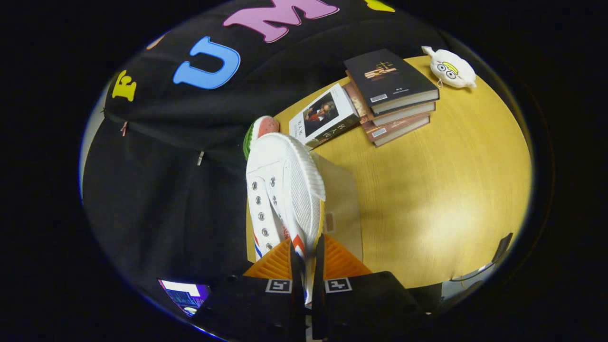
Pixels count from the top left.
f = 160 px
Distance of the watermelon-slice toy at pixel column 259, row 130 from the lens?
Answer:
Looks like 56.4 cm.
How far into the scene is pixel column 424, row 186, counting from the camera?
Answer:
It's about 27.2 cm away.
Camera distance of pixel column 352, row 80?
Answer:
Looks like 36.9 cm.
How far does pixel column 265, row 90 lie from the point of view of this shot?
Answer:
Roughly 66.7 cm.
I need the actual distance from pixel column 265, row 90 to pixel column 249, row 243, not the on-screen one.
Answer:
Estimated: 88.0 cm.
Let me know the depth of the book at pixel column 324, row 116.
Answer:
43.0 cm from the camera.
